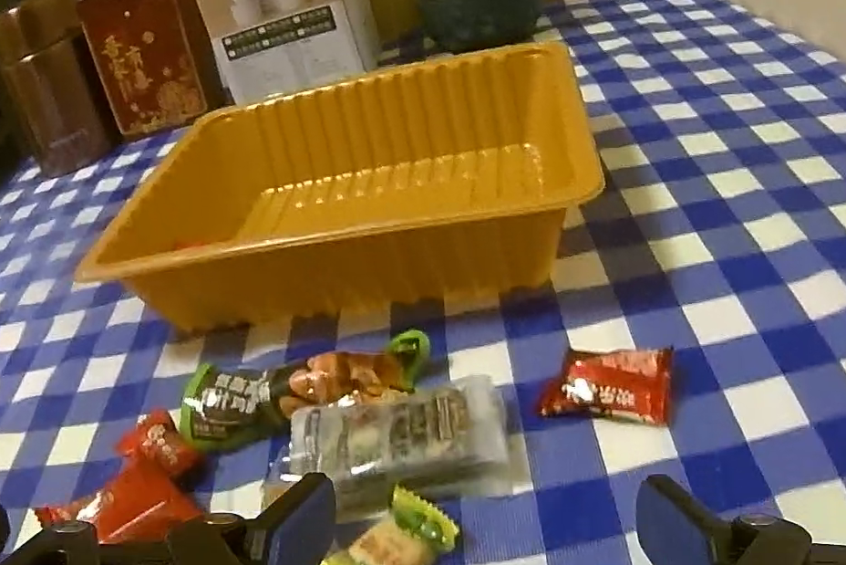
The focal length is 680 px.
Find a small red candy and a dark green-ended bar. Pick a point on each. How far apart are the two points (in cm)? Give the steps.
Small red candy: pixel (609, 388), depth ≈ 26.4 cm
Dark green-ended bar: pixel (297, 391), depth ≈ 27.8 cm
Difference in the image plane ≈ 12.7 cm
Depth difference = 27.8 − 26.4 = 1.4 cm
Distance = √(difference in the image plane² + depth difference²) = √(12.7² + 1.4²) = 12.8 cm
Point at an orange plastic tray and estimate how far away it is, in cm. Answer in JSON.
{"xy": [397, 258], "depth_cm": 31.9}
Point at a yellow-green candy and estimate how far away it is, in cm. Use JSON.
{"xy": [393, 550], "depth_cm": 22.2}
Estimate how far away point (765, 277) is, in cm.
31.4
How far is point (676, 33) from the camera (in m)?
0.602
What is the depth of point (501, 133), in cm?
45.6
